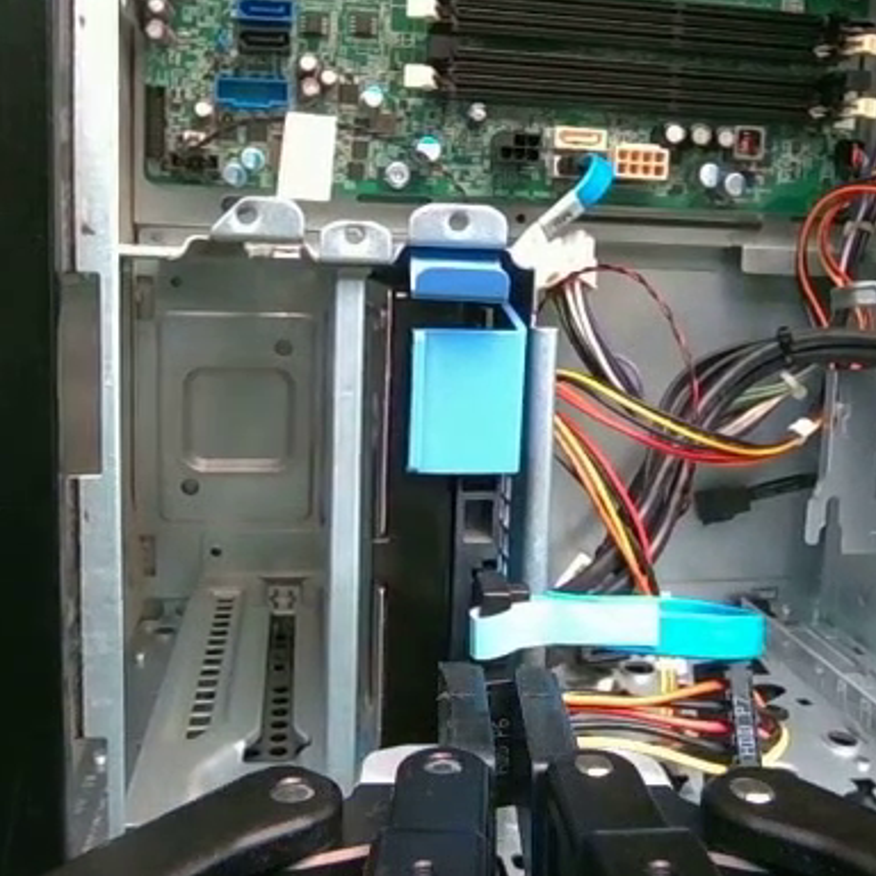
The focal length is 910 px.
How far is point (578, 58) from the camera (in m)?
0.297
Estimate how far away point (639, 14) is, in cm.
29.9
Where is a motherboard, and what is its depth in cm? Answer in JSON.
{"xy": [409, 1], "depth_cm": 27.6}
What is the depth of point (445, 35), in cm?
28.8
